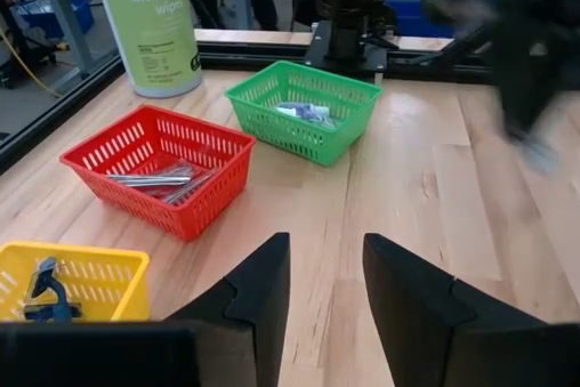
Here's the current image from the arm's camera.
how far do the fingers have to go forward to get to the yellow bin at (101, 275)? Approximately 13.2cm
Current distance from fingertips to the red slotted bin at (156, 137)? Approximately 36.0cm
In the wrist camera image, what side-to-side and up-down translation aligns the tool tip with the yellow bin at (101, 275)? 15.1cm to the left and 9.5cm down
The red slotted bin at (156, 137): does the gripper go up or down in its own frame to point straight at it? Down
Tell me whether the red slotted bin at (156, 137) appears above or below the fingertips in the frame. Above
